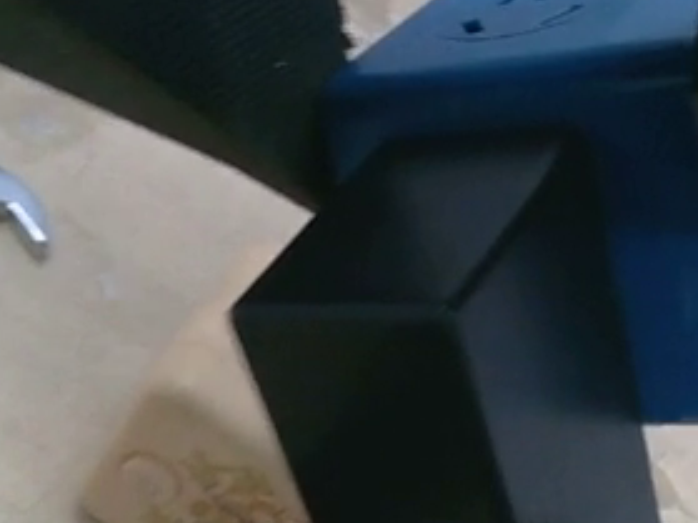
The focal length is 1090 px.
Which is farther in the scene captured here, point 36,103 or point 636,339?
point 36,103

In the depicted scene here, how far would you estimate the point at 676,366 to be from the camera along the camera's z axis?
149mm

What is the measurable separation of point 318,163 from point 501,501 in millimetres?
60

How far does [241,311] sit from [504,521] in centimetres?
3.8

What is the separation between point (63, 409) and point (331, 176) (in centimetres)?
14.1

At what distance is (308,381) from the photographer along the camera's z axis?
12.2cm

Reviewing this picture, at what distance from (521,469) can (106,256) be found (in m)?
0.211

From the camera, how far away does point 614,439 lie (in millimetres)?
145

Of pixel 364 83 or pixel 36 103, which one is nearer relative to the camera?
pixel 364 83

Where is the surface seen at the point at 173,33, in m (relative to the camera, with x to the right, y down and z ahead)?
(-0.020, -0.026, 0.131)

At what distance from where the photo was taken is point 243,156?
147 millimetres

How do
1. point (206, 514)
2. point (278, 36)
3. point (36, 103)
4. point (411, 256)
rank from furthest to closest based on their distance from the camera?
point (36, 103), point (206, 514), point (278, 36), point (411, 256)

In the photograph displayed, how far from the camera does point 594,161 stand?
0.140m

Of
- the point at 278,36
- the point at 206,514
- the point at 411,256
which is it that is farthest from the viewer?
the point at 206,514

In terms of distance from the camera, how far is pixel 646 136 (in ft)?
0.443

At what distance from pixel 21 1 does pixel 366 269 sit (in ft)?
0.144

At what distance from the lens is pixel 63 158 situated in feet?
1.077

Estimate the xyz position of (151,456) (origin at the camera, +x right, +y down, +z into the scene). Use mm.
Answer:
(-42, 42, 234)

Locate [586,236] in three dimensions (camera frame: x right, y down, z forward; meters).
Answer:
(0.030, -0.003, 0.138)

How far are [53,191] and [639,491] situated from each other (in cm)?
21.4

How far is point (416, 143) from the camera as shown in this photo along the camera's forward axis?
0.488 ft

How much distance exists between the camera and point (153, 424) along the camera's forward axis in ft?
0.750

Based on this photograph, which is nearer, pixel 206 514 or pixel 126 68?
pixel 126 68
